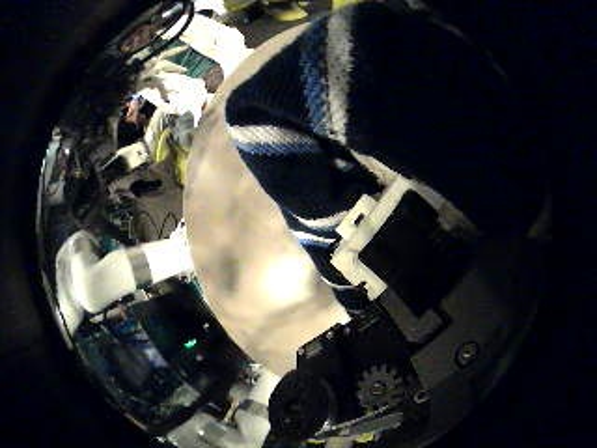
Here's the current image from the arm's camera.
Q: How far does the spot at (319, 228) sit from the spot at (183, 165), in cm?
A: About 163 cm.
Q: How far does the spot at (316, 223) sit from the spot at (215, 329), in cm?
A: About 42 cm.
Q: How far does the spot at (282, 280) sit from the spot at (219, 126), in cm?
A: About 25 cm.
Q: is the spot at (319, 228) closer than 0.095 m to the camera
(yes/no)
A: No
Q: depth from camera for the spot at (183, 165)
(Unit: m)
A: The depth is 1.14 m.
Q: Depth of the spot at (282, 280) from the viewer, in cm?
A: Somewhere near 17 cm.
